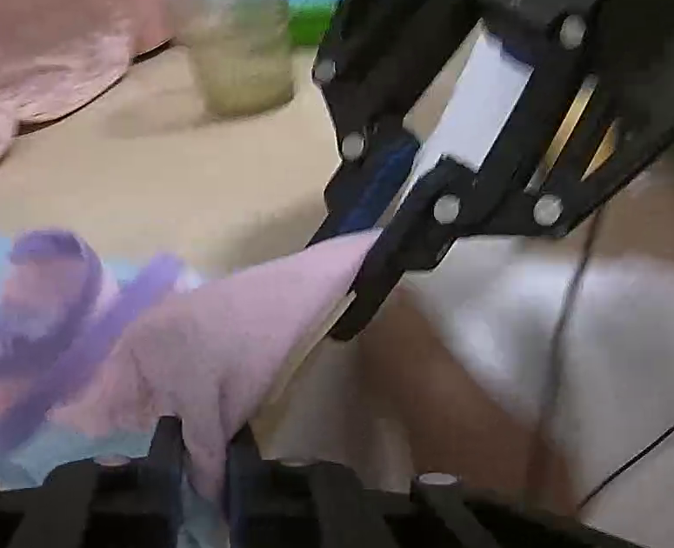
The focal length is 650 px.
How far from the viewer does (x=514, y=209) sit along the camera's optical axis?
0.567 ft

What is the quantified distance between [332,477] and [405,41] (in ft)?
0.471

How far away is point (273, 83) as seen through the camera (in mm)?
402

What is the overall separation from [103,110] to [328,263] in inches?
14.24

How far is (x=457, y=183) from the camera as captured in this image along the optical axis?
175 mm

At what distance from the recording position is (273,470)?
10.6 centimetres

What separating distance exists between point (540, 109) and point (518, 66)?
2.7 cm

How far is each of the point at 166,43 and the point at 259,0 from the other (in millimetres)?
254

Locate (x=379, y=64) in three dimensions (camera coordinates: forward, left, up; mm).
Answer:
(201, -15, 66)

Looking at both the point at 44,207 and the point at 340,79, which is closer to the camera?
the point at 340,79

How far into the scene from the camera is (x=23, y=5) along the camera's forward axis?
1.896 feet

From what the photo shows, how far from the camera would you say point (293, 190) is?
31.9cm

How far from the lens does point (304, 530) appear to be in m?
0.096

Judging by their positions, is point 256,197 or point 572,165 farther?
point 256,197

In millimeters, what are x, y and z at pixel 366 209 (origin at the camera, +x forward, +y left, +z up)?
(198, -9, 20)

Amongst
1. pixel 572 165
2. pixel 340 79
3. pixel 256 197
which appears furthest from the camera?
pixel 256 197

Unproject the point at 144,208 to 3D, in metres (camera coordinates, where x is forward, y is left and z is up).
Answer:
(0.329, 0.100, 0.035)

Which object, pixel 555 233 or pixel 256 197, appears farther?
pixel 256 197

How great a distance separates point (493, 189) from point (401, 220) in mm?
27

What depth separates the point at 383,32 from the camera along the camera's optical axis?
0.643 ft

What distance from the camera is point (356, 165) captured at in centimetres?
20.0

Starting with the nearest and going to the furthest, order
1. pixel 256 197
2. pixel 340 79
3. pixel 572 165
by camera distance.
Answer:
pixel 572 165, pixel 340 79, pixel 256 197

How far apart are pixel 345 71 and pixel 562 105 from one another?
72mm
